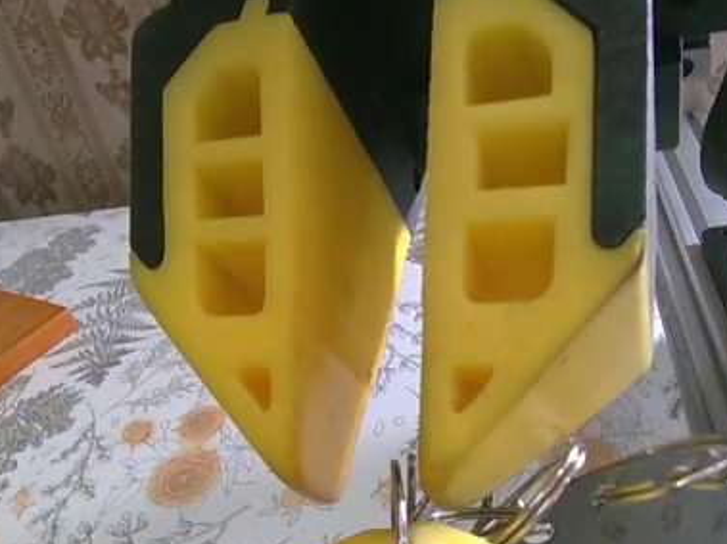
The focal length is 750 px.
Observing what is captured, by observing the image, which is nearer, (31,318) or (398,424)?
(398,424)

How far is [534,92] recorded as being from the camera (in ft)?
0.313

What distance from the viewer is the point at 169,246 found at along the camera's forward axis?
103 millimetres

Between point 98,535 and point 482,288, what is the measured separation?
1.105 ft

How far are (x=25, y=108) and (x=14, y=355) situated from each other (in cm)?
33.9

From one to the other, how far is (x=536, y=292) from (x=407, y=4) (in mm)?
57

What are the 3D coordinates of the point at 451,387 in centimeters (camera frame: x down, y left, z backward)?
(1.4, -1.0, -8.7)

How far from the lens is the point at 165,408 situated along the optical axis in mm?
444

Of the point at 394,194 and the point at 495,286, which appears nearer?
the point at 495,286

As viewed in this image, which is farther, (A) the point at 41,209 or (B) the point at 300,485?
(A) the point at 41,209

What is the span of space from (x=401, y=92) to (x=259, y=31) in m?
0.045

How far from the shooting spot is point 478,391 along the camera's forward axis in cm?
8.7

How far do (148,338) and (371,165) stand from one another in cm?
42.0

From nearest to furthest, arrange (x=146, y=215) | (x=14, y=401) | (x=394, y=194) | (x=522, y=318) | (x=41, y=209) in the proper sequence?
(x=522, y=318) → (x=146, y=215) → (x=394, y=194) → (x=14, y=401) → (x=41, y=209)

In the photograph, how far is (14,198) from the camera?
2.670ft

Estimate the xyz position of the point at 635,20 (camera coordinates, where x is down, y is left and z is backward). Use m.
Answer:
(-0.029, -0.031, -0.085)

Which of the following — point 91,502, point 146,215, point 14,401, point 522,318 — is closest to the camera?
point 522,318

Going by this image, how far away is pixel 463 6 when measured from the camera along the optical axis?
3.68 inches

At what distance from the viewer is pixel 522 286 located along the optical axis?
0.094m

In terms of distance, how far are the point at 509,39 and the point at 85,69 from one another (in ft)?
2.299

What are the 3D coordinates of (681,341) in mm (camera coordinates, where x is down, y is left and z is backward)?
(38, -174, -399)

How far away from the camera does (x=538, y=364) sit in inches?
3.28

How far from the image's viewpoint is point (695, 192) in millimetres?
528
